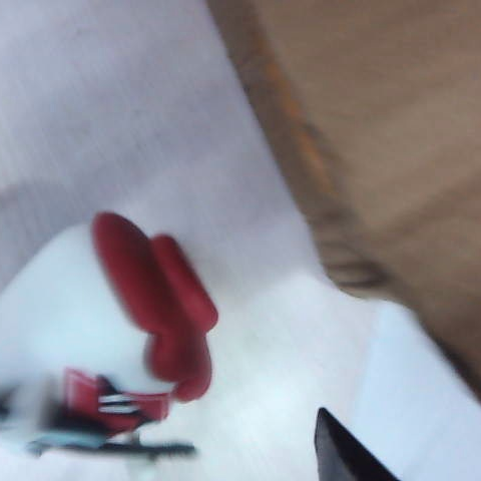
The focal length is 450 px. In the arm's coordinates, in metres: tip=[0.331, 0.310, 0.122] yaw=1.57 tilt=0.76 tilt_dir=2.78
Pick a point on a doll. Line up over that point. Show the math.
Doll: at (93, 341)
Spot straight below the gripper: (122, 395)
Offset right in the image ≈ -0.008 m
Offset up in the image ≈ 0.014 m
Image right, in the arm's axes = (cos(yaw), sin(yaw)) = (cos(1.57), sin(1.57)) = (0.001, 1.000)
Image up, in the arm's axes = (-sin(yaw), cos(yaw)) = (-1.000, 0.001)
Move = offset right · image right + offset up · image up = -0.008 · (0.001, 1.000) + 0.014 · (-1.000, 0.001) = (-0.014, -0.008) m
Target = tip + move = (0.331, 0.310) + (-0.014, -0.008) = (0.317, 0.302) m
Distance to move = √((-0.014)² + (-0.008)²) = 0.016 m
Already lined up (within 0.02 m)? 0.016 < 0.02, so yes
